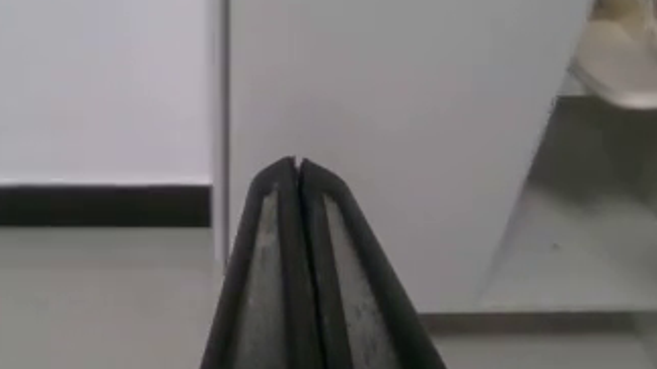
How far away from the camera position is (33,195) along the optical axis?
2.206 ft

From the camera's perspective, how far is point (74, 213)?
2.280ft

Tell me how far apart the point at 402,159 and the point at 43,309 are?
408mm

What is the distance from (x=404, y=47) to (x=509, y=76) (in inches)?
2.80

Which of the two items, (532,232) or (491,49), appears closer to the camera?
(491,49)

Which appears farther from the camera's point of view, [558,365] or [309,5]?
[558,365]

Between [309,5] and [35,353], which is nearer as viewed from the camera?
[309,5]

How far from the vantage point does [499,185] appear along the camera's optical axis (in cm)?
47.6

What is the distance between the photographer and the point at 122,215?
707mm

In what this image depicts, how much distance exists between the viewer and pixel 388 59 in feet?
1.298

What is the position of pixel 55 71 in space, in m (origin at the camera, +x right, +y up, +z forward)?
(-0.262, 0.109, 0.605)

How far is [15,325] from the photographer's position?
2.010ft

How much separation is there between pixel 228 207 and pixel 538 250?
31.0 cm

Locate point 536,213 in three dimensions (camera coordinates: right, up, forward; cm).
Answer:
(19.4, -2.8, 65.5)

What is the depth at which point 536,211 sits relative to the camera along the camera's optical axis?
65.7 cm

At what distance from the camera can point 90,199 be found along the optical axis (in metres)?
0.689

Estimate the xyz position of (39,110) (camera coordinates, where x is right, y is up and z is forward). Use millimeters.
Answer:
(-288, 75, 625)

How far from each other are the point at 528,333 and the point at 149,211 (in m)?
0.413

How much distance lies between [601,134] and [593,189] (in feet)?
0.261

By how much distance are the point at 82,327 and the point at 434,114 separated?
0.410 meters

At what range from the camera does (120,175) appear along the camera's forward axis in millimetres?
685
